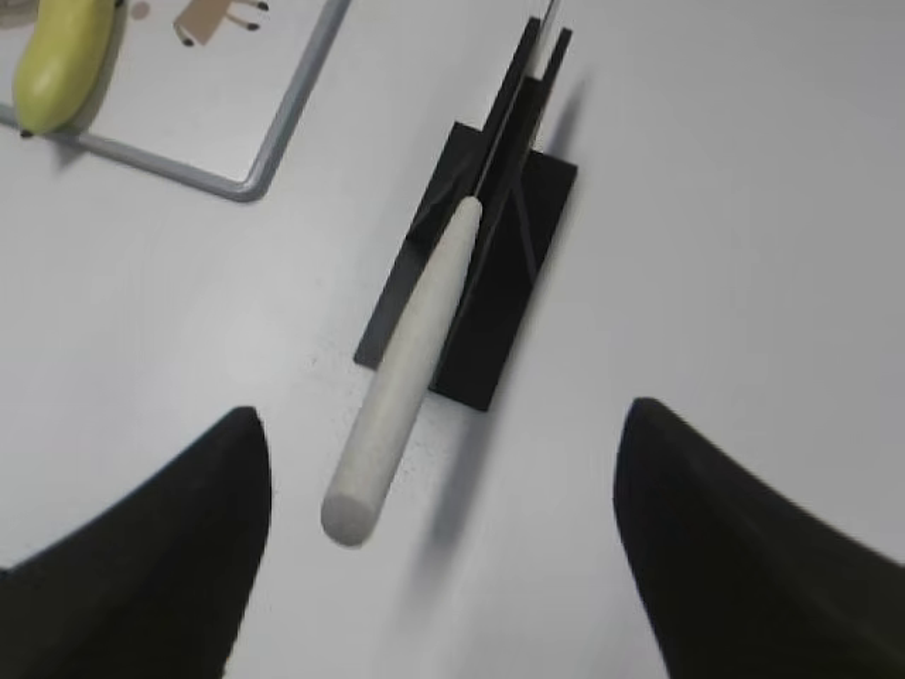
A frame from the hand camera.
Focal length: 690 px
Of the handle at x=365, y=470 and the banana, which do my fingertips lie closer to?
handle
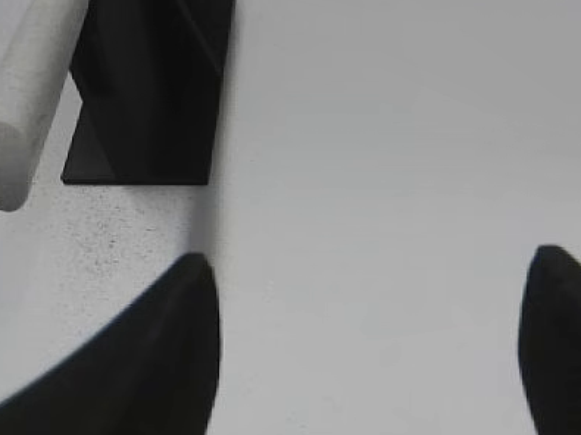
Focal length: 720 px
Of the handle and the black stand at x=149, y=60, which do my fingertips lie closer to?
handle
